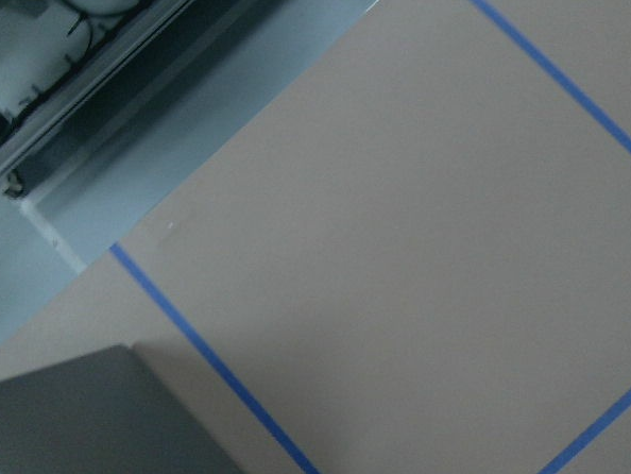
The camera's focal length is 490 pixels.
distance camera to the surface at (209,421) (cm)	42.6
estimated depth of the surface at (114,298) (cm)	43.5
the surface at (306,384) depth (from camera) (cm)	42.5
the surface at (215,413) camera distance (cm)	42.7
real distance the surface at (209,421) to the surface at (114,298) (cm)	13.7
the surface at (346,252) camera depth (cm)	42.8
